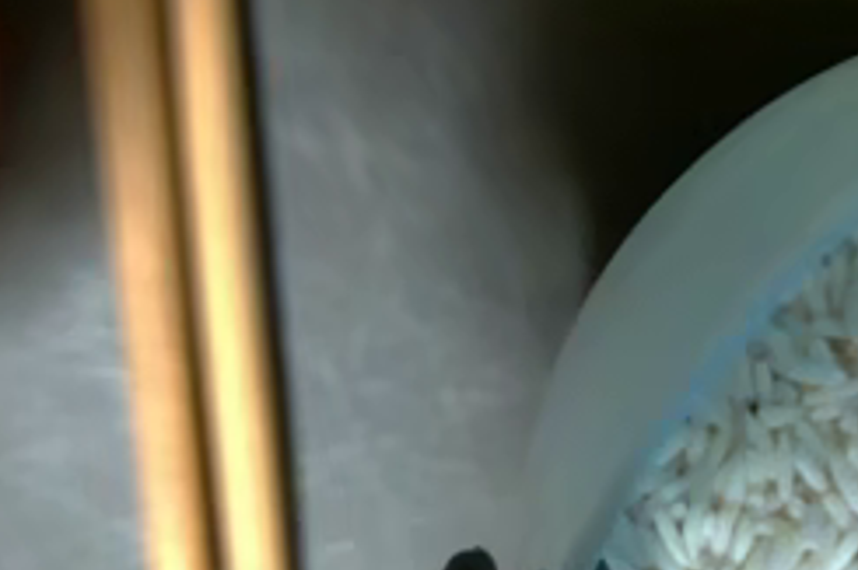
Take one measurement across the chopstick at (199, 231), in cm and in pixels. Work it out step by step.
Physical size ≈ 1.8 cm
Edge pixels: (114, 240), (260, 226)
Apparent size = sqrt((260 - 114)^2 + (240 - 226)^2) = 147 px
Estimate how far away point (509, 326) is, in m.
0.14
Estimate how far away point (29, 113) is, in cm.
13.5
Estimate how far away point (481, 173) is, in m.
0.14
